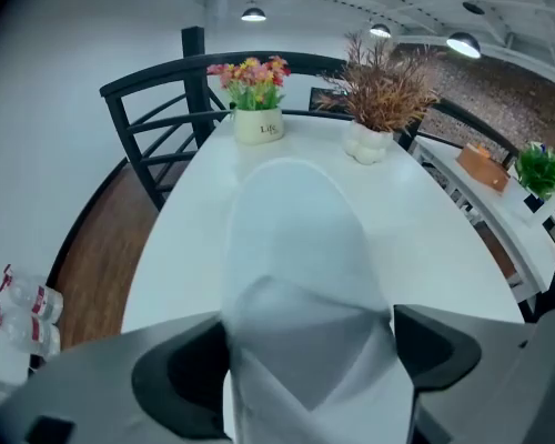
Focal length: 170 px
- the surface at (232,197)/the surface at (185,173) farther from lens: the surface at (185,173)
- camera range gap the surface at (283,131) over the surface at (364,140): 5.0in
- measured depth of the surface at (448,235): 8.2in
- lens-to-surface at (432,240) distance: 8.1in
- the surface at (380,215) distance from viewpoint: 9.6in
